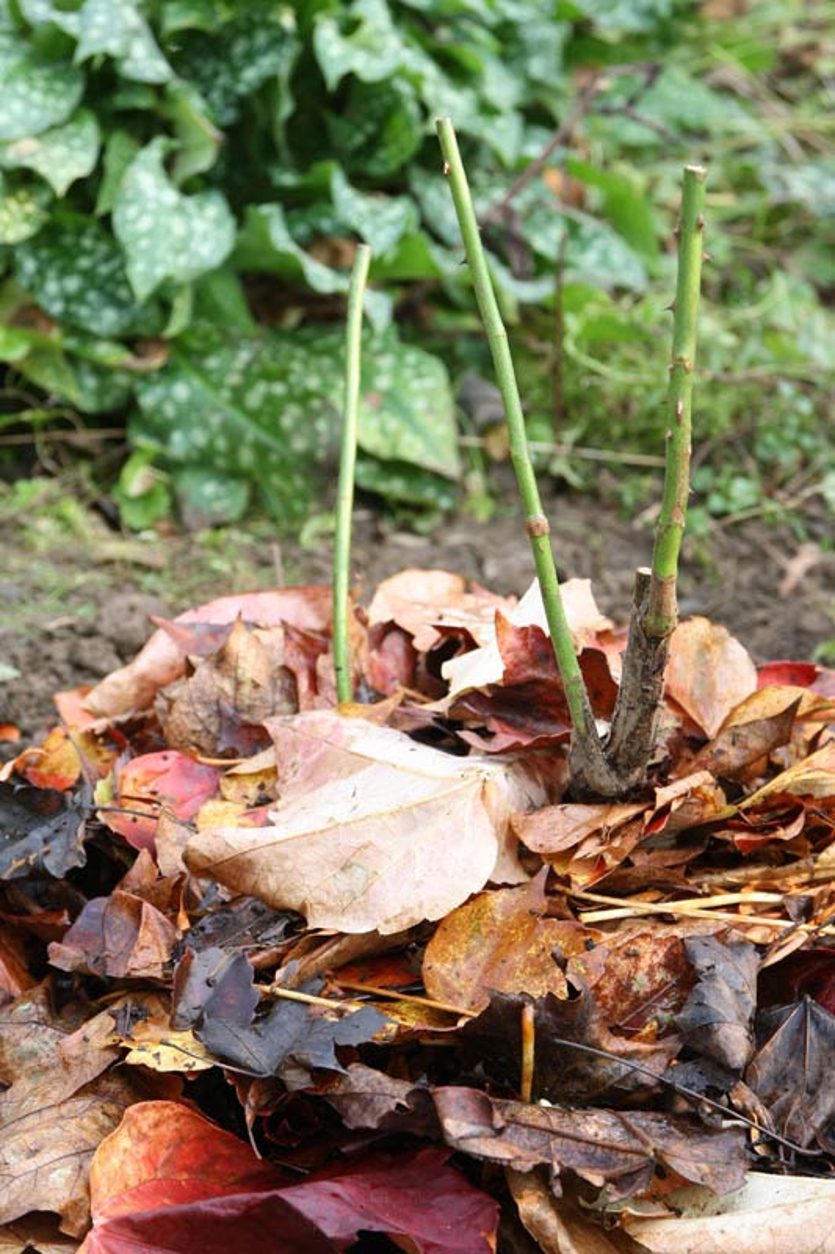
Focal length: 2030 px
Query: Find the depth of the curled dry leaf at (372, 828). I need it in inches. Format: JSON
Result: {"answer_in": 23.3}
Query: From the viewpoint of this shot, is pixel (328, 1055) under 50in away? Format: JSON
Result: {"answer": true}
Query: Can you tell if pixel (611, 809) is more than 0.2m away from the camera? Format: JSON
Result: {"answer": true}
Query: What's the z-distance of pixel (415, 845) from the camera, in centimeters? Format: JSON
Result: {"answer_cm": 58.8}
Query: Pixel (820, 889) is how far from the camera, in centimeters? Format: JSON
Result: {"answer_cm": 60.2}
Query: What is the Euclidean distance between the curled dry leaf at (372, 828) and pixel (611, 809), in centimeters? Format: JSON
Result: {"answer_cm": 7.3}
